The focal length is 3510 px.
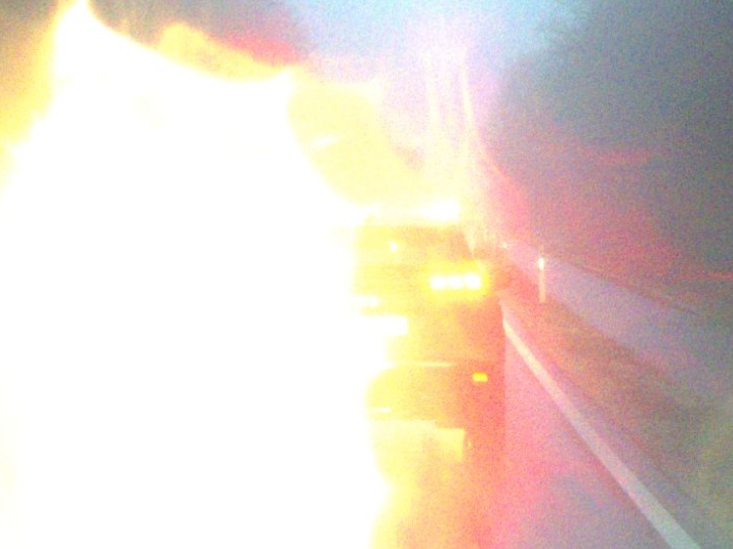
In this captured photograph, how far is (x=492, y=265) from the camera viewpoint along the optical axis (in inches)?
822

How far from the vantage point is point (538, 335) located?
68.5ft

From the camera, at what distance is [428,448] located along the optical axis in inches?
822

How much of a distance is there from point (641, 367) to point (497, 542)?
134 centimetres

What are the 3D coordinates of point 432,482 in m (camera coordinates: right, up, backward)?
(0.40, -1.25, -21.08)

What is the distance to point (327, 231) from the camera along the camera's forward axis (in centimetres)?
2089

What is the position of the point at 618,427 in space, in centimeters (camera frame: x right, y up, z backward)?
(150, -90, -2083)

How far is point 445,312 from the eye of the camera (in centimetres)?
2089

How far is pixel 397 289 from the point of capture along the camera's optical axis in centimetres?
2086

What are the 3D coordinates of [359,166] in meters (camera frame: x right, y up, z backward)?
(-0.04, 0.64, -21.08)

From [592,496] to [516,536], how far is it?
51 centimetres

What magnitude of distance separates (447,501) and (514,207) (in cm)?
179

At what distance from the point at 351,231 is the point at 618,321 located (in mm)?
1681

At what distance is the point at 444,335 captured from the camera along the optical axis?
68.4 feet

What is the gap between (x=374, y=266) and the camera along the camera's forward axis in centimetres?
2083

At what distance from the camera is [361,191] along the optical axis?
20988 mm

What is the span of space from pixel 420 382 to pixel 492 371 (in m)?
0.44

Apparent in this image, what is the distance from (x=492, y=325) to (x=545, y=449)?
80 centimetres
